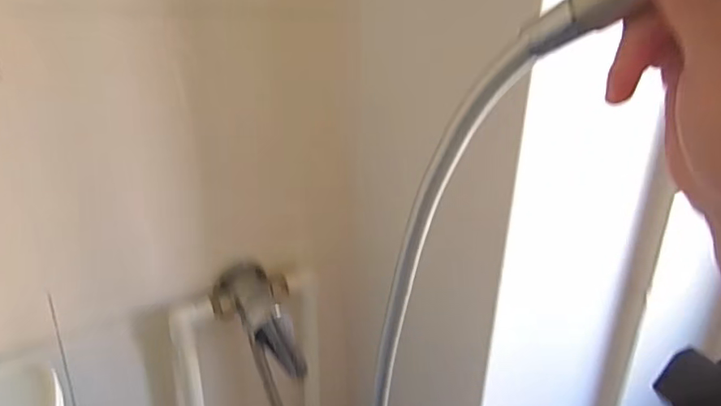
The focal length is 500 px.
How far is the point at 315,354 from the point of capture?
25.34 inches

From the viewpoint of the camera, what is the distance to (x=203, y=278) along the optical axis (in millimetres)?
546

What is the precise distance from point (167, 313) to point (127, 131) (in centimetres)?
19.0

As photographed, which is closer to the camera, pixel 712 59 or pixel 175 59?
pixel 712 59

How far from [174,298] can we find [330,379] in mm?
294

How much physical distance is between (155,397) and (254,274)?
0.177 m

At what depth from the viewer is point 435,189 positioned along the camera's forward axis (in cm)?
31.2

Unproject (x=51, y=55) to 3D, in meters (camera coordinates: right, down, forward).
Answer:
(-0.258, -0.123, 0.421)

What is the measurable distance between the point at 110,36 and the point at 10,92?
3.67 inches

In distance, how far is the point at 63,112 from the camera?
17.19 inches

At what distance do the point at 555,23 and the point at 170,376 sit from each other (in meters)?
0.543

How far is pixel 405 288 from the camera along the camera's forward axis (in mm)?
360

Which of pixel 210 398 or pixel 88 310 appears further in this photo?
pixel 210 398

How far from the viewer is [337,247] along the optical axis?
67.4cm

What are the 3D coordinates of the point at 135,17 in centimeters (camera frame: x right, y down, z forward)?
(-20.6, -17.0, 46.3)

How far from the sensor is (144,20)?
468mm

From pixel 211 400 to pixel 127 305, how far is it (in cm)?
18.8

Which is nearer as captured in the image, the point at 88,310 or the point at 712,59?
the point at 712,59

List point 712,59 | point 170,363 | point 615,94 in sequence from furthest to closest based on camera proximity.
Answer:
point 170,363 → point 615,94 → point 712,59

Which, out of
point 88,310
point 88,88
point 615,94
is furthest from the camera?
point 88,310

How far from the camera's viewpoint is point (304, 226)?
62.3cm

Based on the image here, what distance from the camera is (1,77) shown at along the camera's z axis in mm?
402

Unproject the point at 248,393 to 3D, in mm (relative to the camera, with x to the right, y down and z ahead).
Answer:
(-144, 244, 646)
